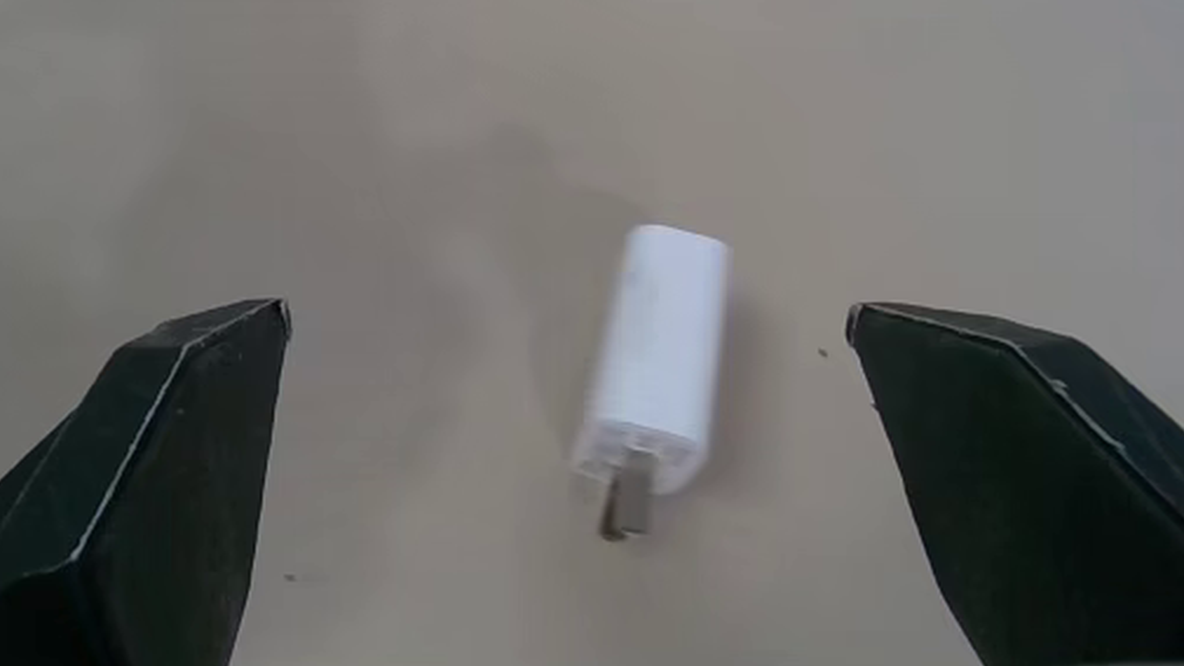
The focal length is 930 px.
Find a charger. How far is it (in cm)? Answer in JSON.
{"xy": [655, 378], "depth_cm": 17.3}
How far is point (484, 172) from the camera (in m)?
0.234
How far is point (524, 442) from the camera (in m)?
0.195
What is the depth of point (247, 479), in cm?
8.8
